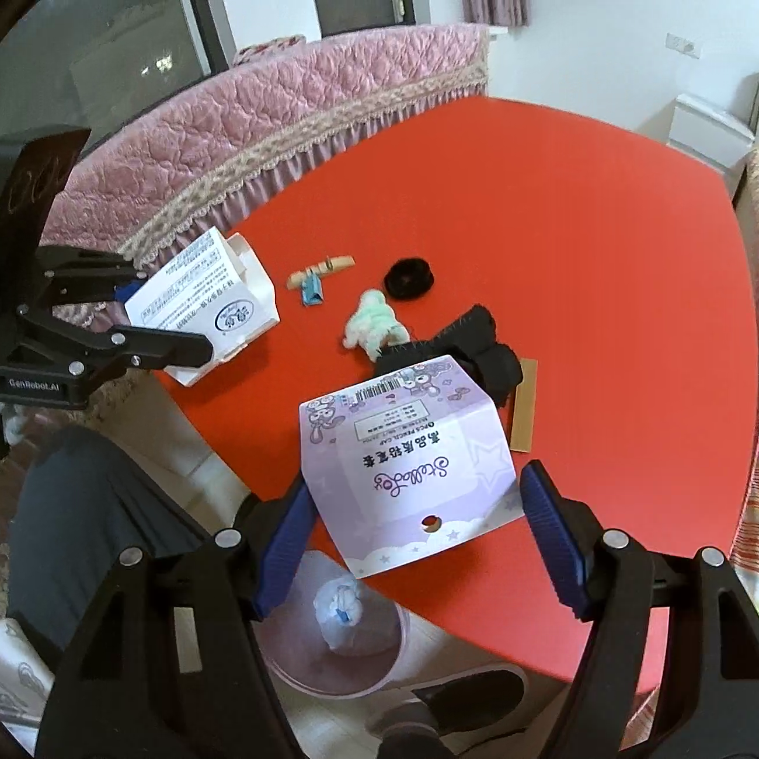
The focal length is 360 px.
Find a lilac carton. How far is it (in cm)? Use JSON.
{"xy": [407, 465], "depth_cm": 10.8}
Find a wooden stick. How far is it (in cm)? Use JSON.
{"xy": [524, 401], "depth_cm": 20.2}
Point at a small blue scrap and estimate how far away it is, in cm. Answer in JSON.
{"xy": [310, 285], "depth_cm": 26.9}
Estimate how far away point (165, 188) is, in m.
0.296
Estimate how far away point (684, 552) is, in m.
0.144
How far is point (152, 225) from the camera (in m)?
0.309
